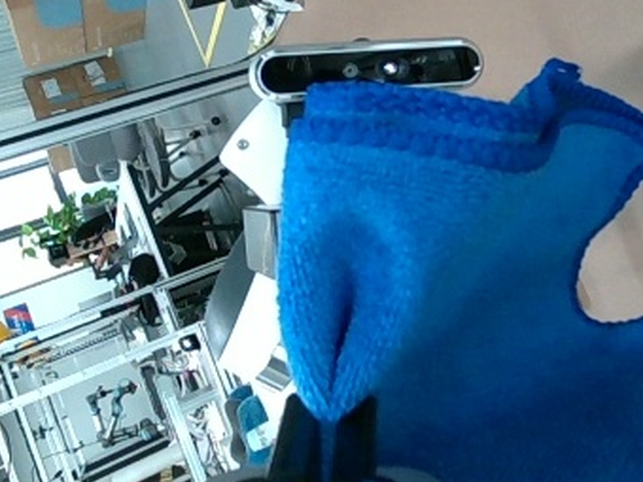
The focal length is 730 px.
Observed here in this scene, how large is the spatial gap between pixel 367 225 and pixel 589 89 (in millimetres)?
64

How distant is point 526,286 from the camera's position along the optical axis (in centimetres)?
16.8

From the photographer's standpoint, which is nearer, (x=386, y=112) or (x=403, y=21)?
(x=386, y=112)

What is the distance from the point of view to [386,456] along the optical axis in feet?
0.516

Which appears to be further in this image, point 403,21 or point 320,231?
point 403,21

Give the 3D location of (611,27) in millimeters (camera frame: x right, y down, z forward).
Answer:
(230, -169, 550)

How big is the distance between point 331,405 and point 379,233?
3.6cm

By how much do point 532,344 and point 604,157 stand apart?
4.8cm

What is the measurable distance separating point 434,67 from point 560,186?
0.118 m

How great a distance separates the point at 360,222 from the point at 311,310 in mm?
21

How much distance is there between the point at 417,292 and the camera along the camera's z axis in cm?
15.2

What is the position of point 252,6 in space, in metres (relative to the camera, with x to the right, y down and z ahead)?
(-0.118, -0.405, 1.241)

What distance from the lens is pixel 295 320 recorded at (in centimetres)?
15.2

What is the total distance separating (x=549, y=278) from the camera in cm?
17.0

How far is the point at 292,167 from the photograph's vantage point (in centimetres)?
15.6

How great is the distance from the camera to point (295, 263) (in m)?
0.153

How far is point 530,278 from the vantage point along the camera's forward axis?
0.551ft

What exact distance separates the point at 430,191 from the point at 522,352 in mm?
46

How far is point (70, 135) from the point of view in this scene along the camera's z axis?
119.4 cm

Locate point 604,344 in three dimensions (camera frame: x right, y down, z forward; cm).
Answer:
(6.8, 2.5, 17.5)
